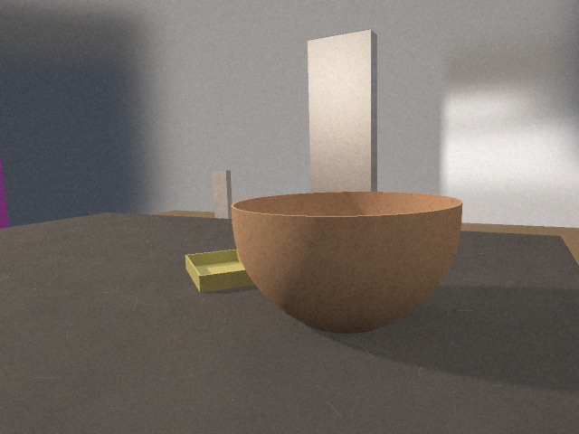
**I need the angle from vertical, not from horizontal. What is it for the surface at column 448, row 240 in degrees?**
6°.

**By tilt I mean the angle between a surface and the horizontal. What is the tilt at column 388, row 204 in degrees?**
87°.

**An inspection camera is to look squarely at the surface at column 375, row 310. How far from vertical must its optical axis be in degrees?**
53°.

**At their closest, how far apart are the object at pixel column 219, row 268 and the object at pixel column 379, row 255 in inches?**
1.5in.

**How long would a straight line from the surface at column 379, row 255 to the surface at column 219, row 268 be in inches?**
9.4in.

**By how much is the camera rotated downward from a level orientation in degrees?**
8°.

